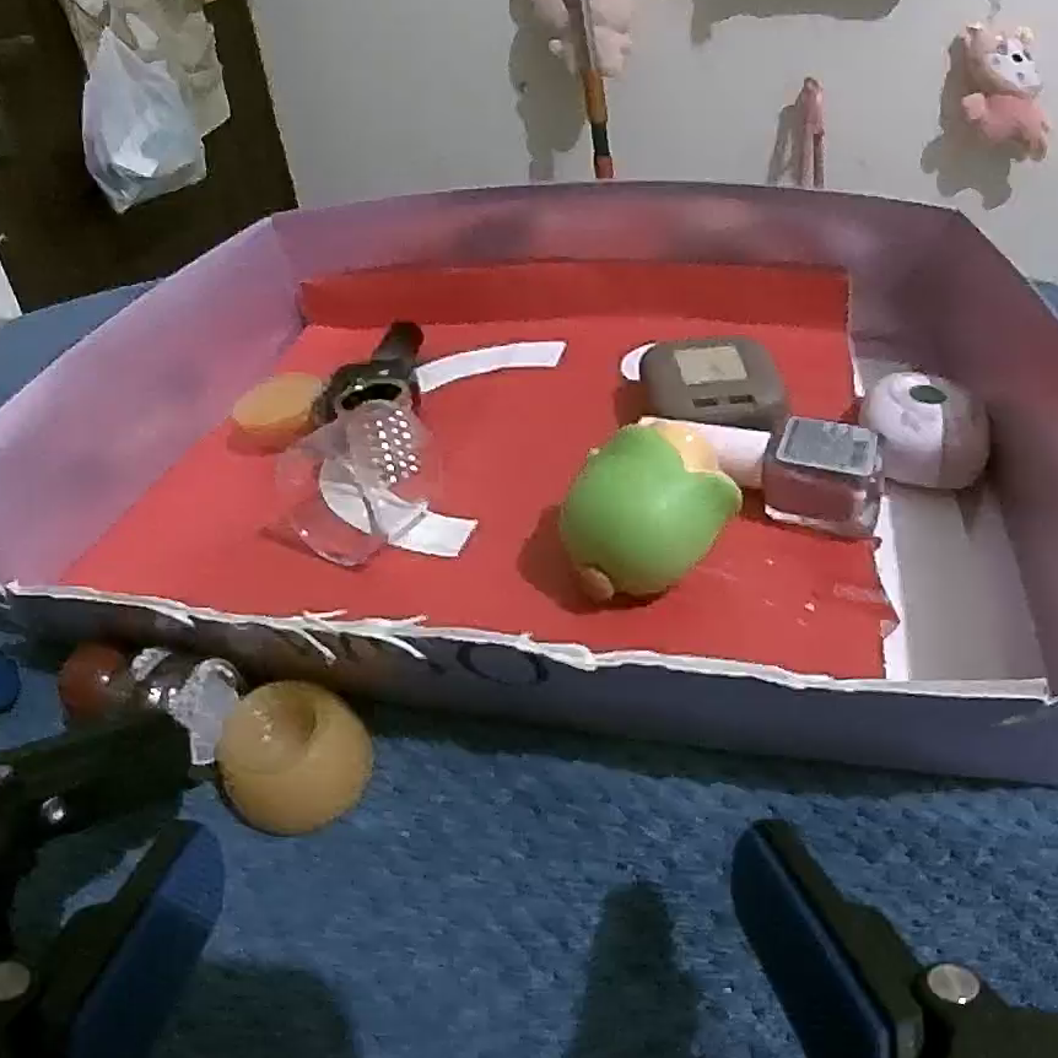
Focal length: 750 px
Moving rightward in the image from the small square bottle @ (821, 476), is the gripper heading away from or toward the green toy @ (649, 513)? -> Away from
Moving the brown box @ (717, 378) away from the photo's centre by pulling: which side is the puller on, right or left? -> Right
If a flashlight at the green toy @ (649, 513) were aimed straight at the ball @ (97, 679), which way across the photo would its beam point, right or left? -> Left
